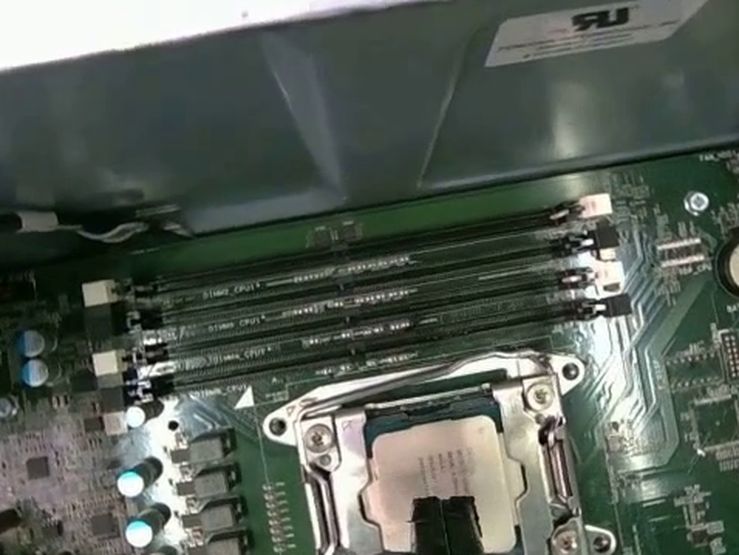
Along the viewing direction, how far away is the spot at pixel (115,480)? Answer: 19.5 centimeters
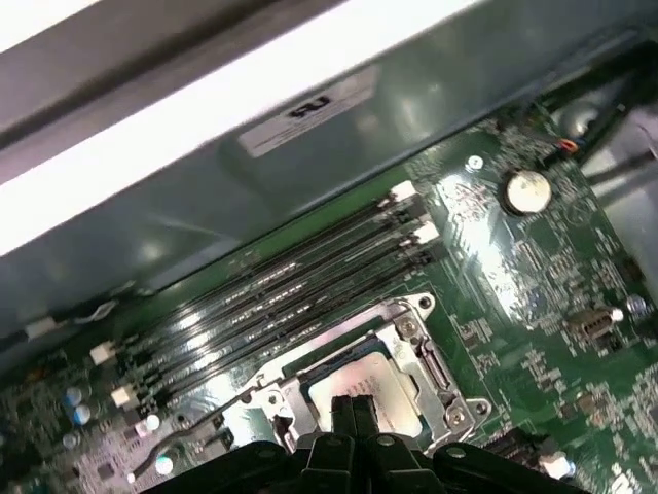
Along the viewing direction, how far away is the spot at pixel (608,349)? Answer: 19.2 centimeters
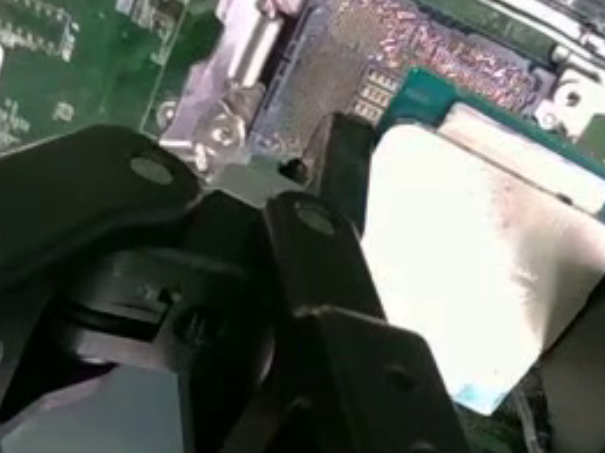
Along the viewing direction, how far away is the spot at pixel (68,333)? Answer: 10.7 centimeters
